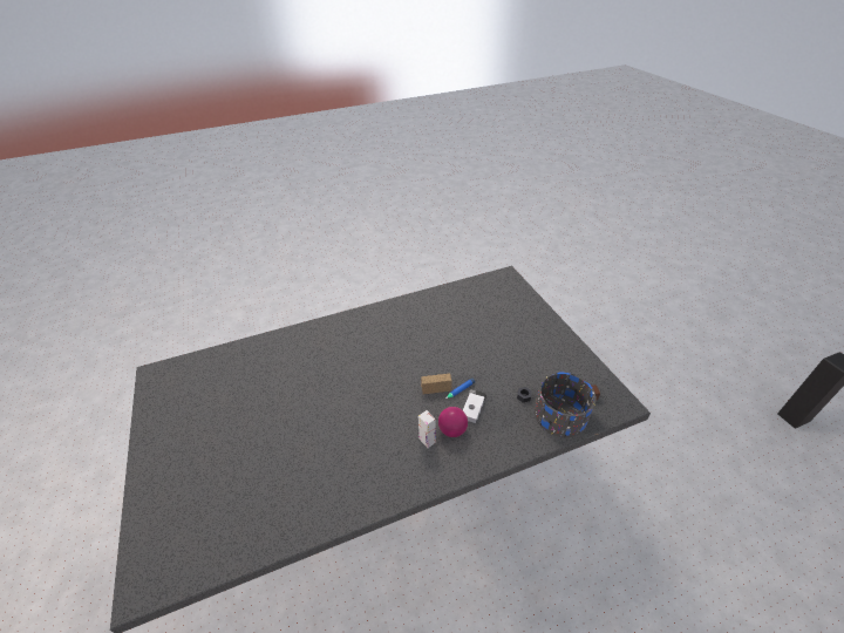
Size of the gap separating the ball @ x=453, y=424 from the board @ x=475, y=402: 8 mm
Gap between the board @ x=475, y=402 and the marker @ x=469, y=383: 22 mm
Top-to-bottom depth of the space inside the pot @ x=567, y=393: 74 mm
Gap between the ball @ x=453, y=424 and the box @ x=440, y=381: 79 mm
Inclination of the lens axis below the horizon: 42°
